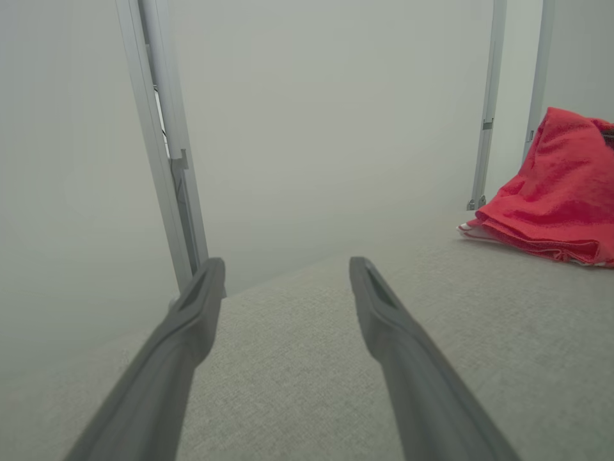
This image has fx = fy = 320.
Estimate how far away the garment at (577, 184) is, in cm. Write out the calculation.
Real size ~ 16.0 cm
Edge pixels: (560, 261), (592, 118)
Size in the image = sqrt((592 - 560)**2 + (261 - 118)**2) = 147 px
Distance = focal length * real size / size in the image = 320 * 16.0 / 147 = 34.8 cm
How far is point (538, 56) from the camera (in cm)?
84.7
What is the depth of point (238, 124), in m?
0.58
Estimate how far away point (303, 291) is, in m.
0.34
